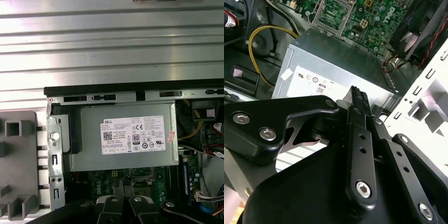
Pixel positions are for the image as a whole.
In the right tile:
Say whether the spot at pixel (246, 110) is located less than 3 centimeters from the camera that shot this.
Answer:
Nope
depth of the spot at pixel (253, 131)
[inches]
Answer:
Depth: 2.9 inches.
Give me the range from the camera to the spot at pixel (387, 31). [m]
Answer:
Maybe 0.313 meters.
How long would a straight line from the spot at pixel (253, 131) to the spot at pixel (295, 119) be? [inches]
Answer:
1.0 inches or so.
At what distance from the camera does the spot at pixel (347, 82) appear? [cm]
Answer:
About 21.6 centimeters from the camera.
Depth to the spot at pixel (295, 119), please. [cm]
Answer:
The camera is 9.4 centimeters from the spot at pixel (295, 119).
